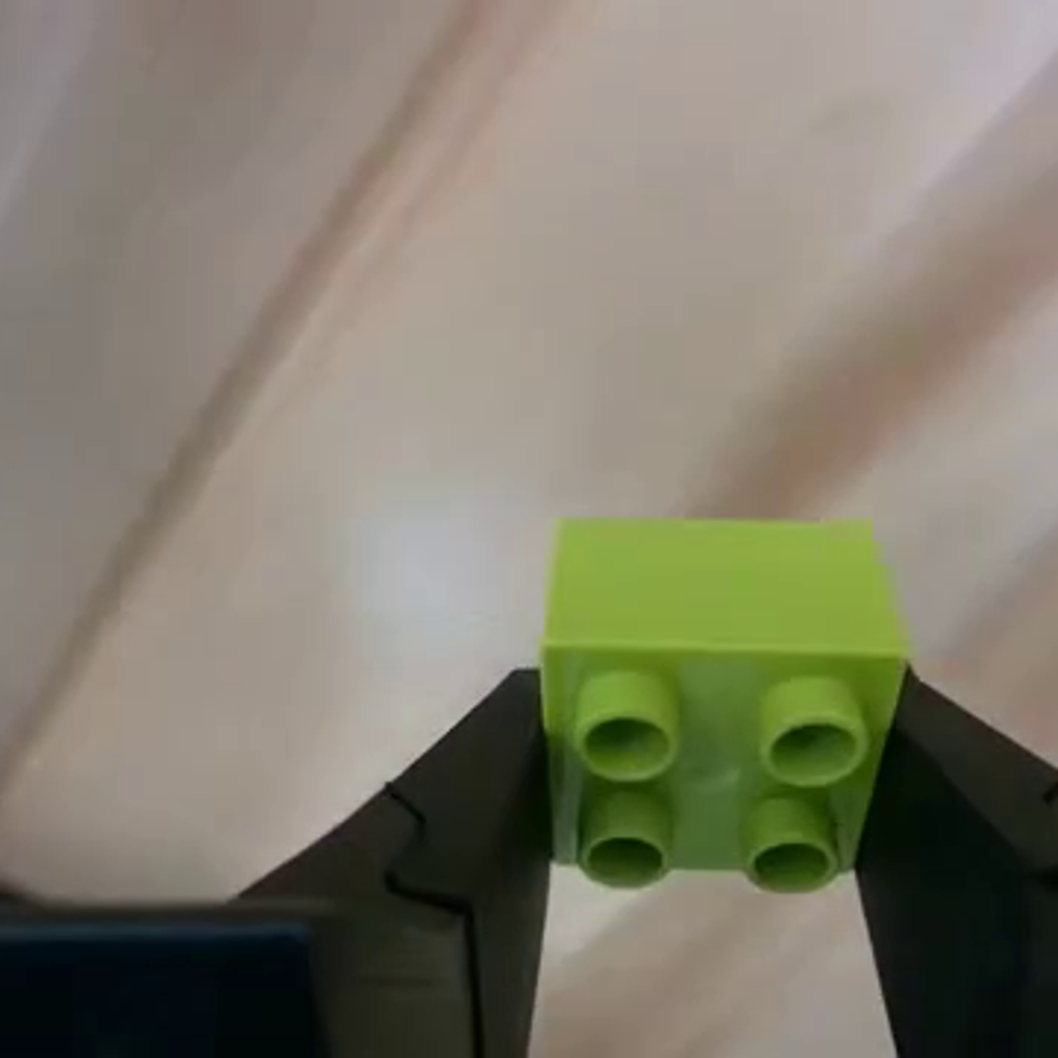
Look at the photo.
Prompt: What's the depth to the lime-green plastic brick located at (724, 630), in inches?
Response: 3.2

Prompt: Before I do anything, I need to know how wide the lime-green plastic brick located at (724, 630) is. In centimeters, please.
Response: 3.1

